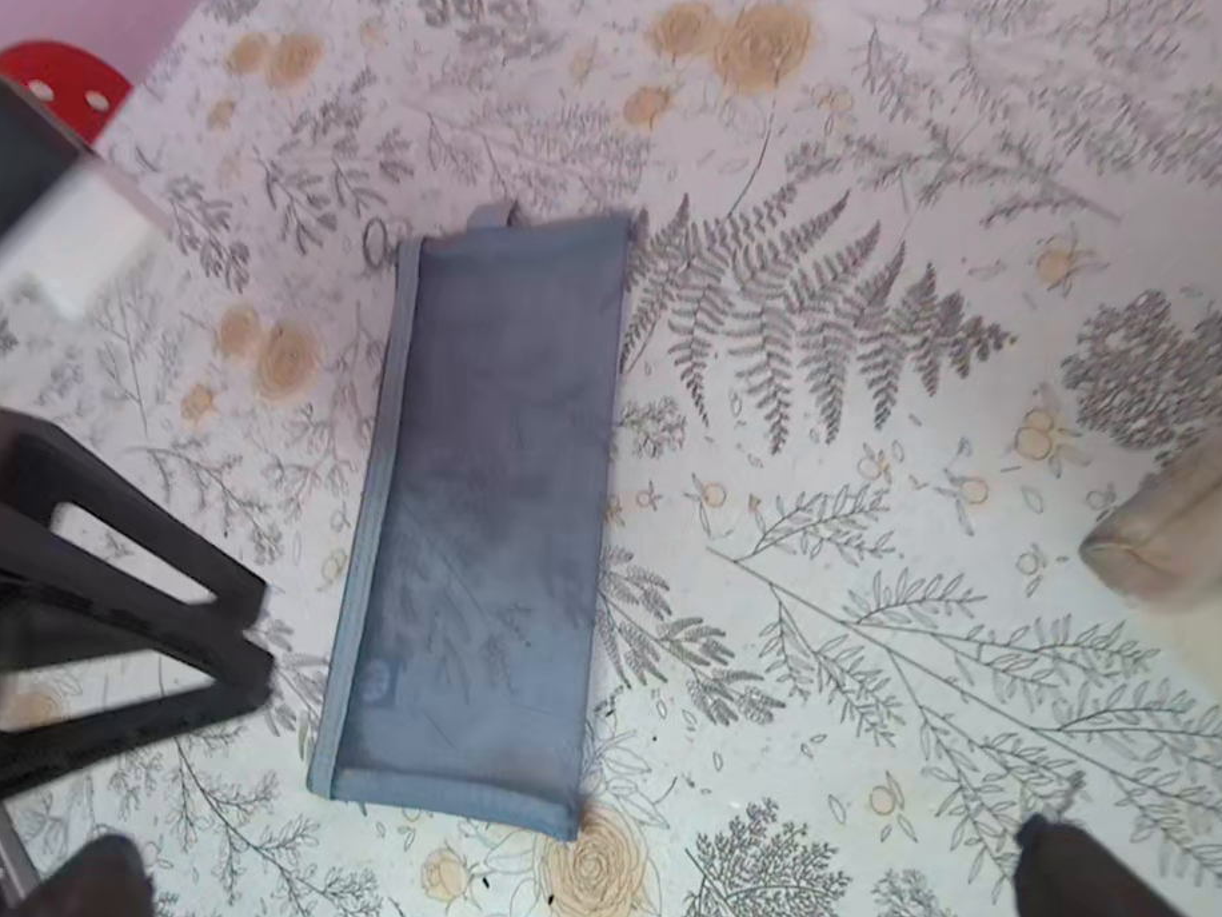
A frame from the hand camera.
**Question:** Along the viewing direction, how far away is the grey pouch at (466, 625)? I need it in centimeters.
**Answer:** 35.6 cm.

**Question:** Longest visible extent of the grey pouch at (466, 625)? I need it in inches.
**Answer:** 9.1 in.

